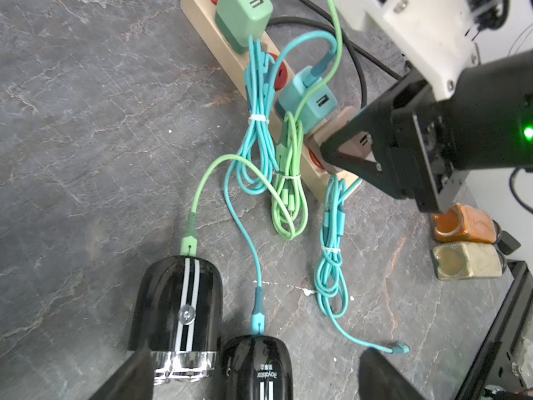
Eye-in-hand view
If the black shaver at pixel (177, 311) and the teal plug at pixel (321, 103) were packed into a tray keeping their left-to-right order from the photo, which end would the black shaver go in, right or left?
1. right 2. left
2. left
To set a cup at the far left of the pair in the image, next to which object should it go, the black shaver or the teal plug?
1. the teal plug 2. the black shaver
2. the black shaver
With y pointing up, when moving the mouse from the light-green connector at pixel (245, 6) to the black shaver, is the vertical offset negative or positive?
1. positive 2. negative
2. negative
